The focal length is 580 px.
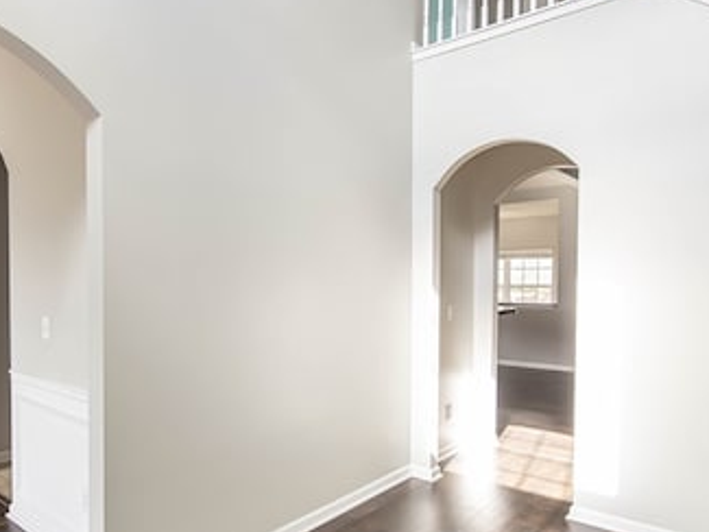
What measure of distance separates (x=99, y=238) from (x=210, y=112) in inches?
32.3

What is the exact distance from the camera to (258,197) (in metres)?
2.81

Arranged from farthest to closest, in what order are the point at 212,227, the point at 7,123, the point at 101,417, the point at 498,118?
the point at 498,118 > the point at 7,123 > the point at 212,227 > the point at 101,417

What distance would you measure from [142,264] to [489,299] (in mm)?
3465

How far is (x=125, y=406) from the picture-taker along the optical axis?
2123 millimetres

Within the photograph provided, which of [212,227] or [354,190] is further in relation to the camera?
[354,190]

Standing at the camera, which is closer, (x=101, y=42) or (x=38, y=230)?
(x=101, y=42)

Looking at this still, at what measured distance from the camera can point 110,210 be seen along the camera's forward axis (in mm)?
2080

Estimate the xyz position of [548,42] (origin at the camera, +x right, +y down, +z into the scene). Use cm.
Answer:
(105, -127, 371)

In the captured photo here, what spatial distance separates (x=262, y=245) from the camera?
2831mm

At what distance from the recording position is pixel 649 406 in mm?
3401

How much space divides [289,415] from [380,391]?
3.08ft

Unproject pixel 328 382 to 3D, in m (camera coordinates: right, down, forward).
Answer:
(-0.17, 0.67, 3.31)

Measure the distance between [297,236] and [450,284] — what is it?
1903 mm

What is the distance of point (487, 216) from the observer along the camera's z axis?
5.03m

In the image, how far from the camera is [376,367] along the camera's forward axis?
12.3 ft

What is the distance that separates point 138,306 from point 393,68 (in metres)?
2.52

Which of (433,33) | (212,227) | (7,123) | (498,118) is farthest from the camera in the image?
(433,33)

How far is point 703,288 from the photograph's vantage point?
3.29 meters

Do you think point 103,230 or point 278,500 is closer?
point 103,230

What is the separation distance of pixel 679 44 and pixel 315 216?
1979 millimetres

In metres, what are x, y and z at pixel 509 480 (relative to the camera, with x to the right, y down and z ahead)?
(0.99, 1.46, 4.12)

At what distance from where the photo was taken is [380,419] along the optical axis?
3789mm
